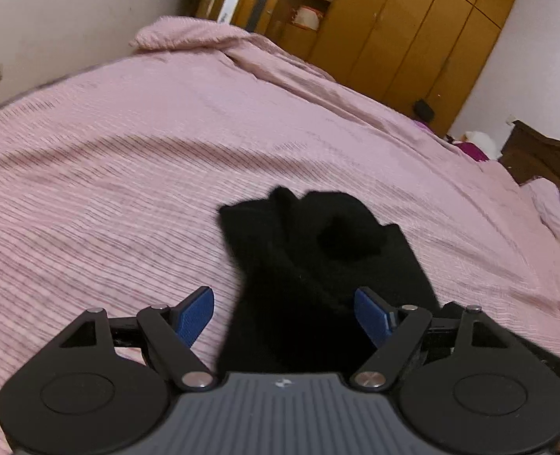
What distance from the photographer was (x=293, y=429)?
0.153ft

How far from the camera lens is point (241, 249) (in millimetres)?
278

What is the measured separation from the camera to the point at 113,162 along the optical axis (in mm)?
308

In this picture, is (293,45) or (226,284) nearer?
(226,284)

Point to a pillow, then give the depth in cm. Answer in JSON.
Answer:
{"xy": [184, 32], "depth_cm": 78.7}

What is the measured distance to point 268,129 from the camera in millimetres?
537

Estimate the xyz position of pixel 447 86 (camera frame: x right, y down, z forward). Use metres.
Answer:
(1.748, -1.479, 2.459)

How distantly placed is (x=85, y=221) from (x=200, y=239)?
4.55 inches

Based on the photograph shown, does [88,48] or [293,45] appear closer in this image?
[88,48]

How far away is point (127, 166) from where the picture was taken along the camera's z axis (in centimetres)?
31.4

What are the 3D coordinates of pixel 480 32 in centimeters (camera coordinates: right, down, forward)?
(208.3, -203.7, 202.3)

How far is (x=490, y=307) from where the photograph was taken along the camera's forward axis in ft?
1.295

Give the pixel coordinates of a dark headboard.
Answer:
(551, 162)

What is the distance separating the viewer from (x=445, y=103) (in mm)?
2577

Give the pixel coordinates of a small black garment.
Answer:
(317, 259)

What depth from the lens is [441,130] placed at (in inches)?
108.29

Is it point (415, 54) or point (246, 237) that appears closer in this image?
point (246, 237)

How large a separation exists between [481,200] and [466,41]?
100.29 inches

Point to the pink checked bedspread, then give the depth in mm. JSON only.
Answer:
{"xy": [109, 181], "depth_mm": 285}

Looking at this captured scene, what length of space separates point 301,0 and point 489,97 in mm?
2141

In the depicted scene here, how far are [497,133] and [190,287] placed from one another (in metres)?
2.806
